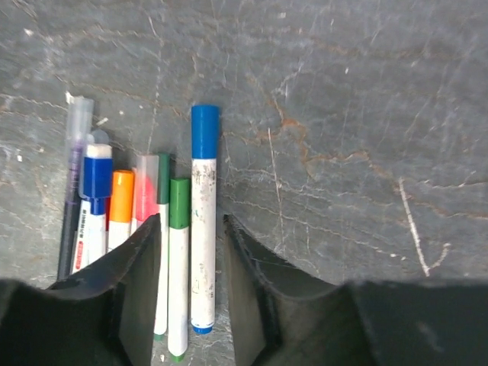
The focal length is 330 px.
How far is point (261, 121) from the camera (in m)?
0.202
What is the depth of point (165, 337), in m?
0.224
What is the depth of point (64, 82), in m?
0.200
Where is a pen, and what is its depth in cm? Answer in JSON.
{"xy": [205, 123], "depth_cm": 19.0}
